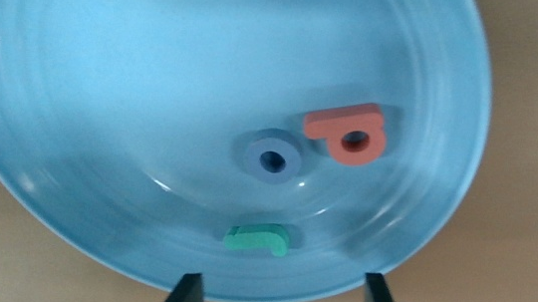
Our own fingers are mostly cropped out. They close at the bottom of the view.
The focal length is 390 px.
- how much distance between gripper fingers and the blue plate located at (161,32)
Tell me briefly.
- About 4.5 inches.
